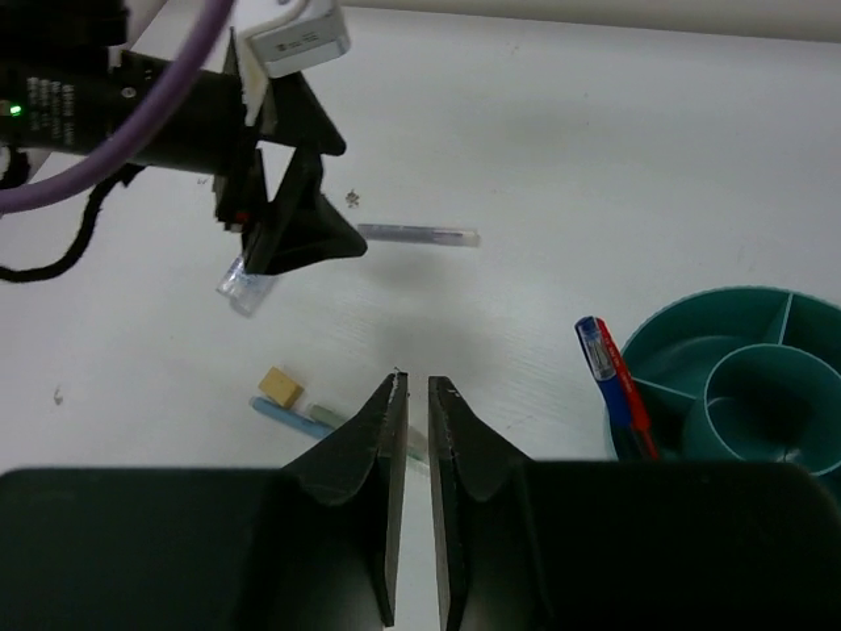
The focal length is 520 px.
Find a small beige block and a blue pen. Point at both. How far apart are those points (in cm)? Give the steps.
Small beige block: pixel (276, 384), depth ≈ 43.7 cm
Blue pen: pixel (594, 347), depth ≈ 25.9 cm
Gap across the image ≈ 21.1 cm
Depth gap = 43.7 - 25.9 = 17.8 cm
Distance = √(gap across the image² + depth gap²) = √(21.1² + 17.8²) = 27.6 cm
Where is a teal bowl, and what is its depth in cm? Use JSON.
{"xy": [733, 367], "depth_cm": 26.5}
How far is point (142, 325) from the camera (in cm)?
52.3
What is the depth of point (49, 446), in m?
0.493
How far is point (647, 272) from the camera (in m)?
0.398
